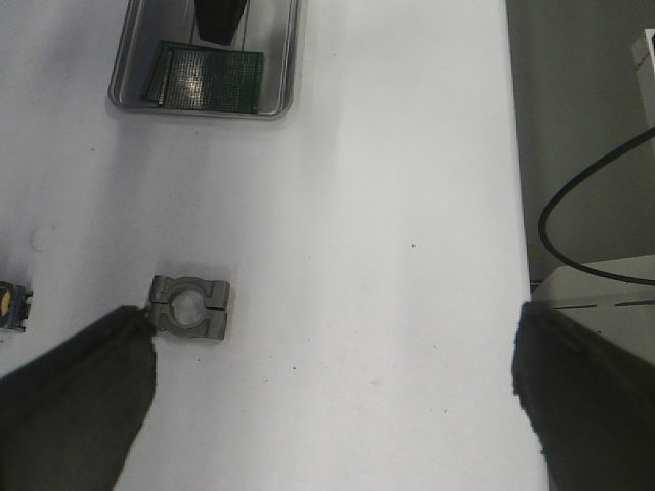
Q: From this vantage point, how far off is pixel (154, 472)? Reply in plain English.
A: I'd say 32.0 centimeters.
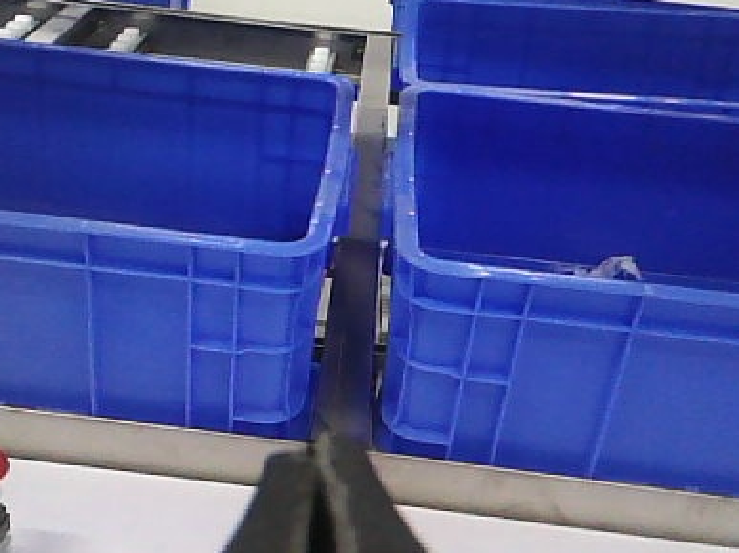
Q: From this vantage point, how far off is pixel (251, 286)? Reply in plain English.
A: I'd say 56.2 centimeters.
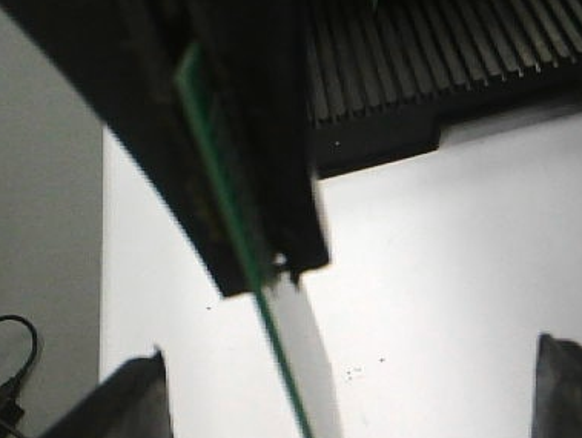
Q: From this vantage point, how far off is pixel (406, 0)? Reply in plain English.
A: I'd say 44.8 centimeters.
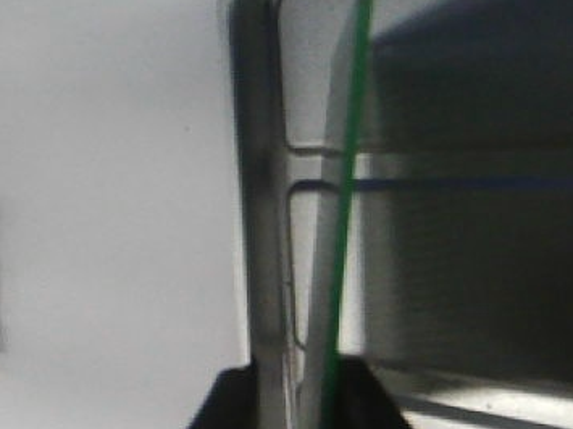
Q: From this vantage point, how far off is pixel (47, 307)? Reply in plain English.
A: I'd say 24.1 centimeters.
